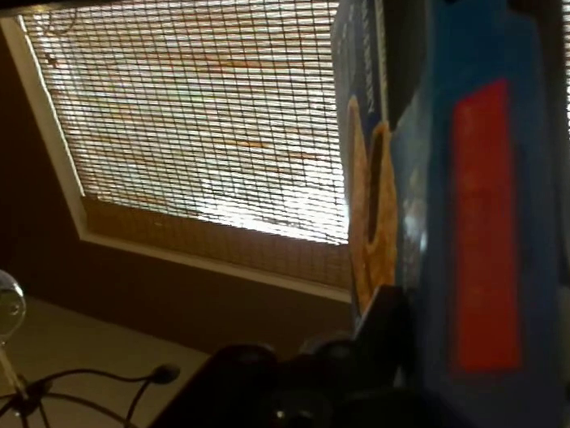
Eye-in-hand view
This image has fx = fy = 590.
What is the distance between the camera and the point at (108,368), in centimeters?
Roughly 224.9 centimeters from the viewpoint.
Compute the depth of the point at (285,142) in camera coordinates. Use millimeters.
1642 millimeters, roughly.
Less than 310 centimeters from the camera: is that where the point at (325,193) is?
Yep
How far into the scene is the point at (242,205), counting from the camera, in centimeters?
It's 183.0 centimeters away.
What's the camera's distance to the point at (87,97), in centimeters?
197.0 centimeters from the camera.
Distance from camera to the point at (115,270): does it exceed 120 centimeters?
Yep
